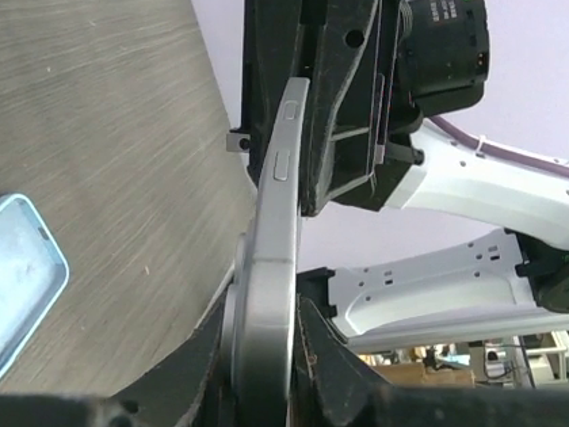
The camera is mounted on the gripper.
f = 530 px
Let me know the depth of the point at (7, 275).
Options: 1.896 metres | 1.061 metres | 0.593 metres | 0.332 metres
0.332 metres
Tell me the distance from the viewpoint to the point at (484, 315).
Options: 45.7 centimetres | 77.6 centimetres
77.6 centimetres
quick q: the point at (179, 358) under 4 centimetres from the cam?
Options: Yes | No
No
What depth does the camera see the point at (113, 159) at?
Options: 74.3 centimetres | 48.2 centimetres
48.2 centimetres
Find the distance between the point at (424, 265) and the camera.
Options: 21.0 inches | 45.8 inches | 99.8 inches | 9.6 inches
21.0 inches
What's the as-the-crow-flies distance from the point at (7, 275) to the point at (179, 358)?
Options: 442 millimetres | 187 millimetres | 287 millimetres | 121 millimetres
287 millimetres
